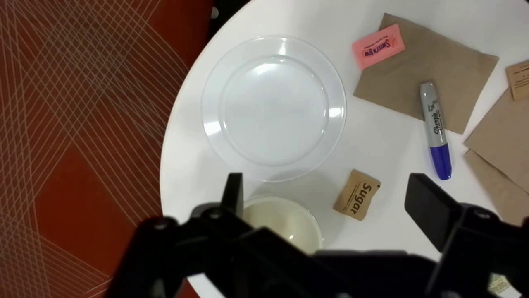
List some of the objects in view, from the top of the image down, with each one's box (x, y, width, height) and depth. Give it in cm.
brown paper napkin: [354, 14, 145, 120]; 39.8 cm
pink sweetener packet: [352, 24, 53, 46]; 38.5 cm
clear plastic plate: [202, 36, 144, 146]; 39.6 cm
purple sharpie marker: [420, 82, 32, 98]; 40.3 cm
brown paper napkin: [465, 89, 64, 103]; 42.3 cm
brown paper napkin: [465, 150, 64, 76]; 44.7 cm
brown sugar packet: [333, 170, 48, 51]; 42.7 cm
white bowl: [243, 196, 80, 58]; 43.0 cm

